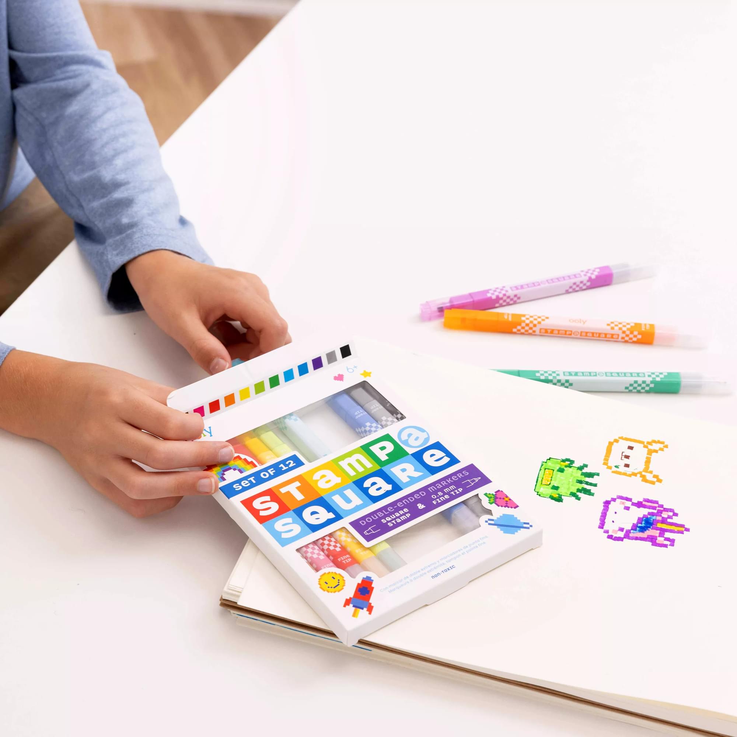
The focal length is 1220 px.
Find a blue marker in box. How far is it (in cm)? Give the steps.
Pixel: (353, 415)
Edges: (329, 396), (377, 432)
Size in the image = sqrt((377 - 329)**2 + (432 - 396)**2) = 60 px
Physical size ~ 3.0 cm
Distance = focal length * physical size / size in the image = 1220 * 3.0 / 60 = 61.0 cm
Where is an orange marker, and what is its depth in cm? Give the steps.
Pixel: (569, 327)
Edges: (443, 318), (701, 340)
Size in the image = sqrt((701 - 443)**2 + (340 - 318)**2) = 259 px
Physical size ~ 14.9 cm
Distance = focal length * physical size / size in the image = 1220 * 14.9 / 259 = 70.2 cm
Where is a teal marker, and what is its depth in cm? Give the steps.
Pixel: (626, 381)
Edges: (496, 368), (730, 386)
Size in the image = sqrt((730 - 496)**2 + (386 - 368)**2) = 235 px
Physical size ~ 12.8 cm
Distance = focal length * physical size / size in the image = 1220 * 12.8 / 235 = 66.5 cm
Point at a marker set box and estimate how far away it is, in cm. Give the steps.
Pixel: (351, 484)
Edges: (216, 375), (472, 578)
Size in the image = sqrt((472 - 216)**2 + (578 - 375)**2) = 327 px
Physical size ~ 15.7 cm
Distance = focal length * physical size / size in the image = 1220 * 15.7 / 327 = 58.6 cm
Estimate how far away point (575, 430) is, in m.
0.633
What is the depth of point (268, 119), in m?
0.903
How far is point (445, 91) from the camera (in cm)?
94.8
